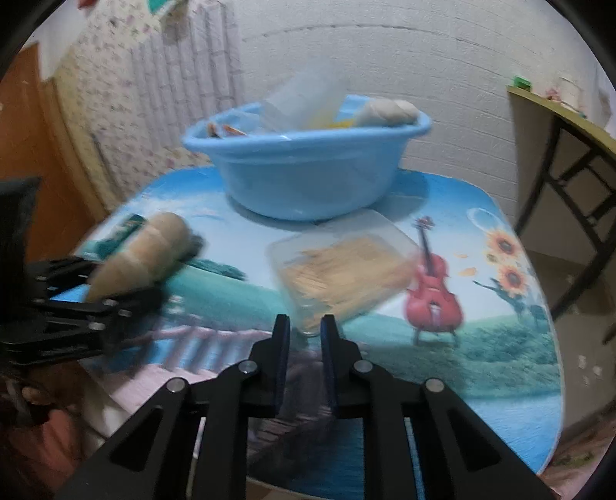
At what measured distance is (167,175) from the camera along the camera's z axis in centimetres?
38.6

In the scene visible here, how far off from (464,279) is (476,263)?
1.11 inches

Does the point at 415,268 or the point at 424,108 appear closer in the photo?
the point at 415,268

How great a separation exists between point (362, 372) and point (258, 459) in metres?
0.079

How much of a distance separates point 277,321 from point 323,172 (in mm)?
110

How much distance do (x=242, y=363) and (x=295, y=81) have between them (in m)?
0.158

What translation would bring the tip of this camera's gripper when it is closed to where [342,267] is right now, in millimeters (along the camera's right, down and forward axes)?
(26, -30, 47)

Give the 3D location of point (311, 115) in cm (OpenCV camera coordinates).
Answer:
(0.4, -9.0, 12.7)

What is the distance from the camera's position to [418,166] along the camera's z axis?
0.710 meters

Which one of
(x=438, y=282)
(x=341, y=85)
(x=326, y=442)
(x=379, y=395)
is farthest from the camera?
(x=438, y=282)

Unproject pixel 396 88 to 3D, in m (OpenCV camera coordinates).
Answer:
(0.277, -0.521, 0.541)

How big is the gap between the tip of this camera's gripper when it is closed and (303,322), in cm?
1.8

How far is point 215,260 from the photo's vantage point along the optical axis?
19.7 cm

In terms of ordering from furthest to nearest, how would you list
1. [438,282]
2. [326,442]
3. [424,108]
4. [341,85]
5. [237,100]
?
[237,100]
[424,108]
[438,282]
[341,85]
[326,442]

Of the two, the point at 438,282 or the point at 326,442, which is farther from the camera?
the point at 438,282

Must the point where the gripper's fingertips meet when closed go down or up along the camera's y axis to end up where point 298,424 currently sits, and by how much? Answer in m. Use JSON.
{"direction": "down", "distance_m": 0.050}

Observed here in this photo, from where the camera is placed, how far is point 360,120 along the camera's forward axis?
140 millimetres

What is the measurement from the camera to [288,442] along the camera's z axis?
0.309 feet

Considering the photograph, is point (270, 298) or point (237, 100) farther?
point (237, 100)

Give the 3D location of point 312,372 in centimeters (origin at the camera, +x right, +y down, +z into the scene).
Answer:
(0.4, 6.4, 12.3)

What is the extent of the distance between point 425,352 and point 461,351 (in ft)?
0.087

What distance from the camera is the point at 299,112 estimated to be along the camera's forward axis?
0.123m

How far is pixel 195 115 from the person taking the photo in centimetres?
76.1

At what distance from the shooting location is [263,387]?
0.070 metres

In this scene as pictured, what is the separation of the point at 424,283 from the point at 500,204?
2.899 feet

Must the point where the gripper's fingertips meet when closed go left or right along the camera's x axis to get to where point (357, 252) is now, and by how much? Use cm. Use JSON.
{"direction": "right", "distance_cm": 4.1}

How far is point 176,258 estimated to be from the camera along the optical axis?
191 millimetres
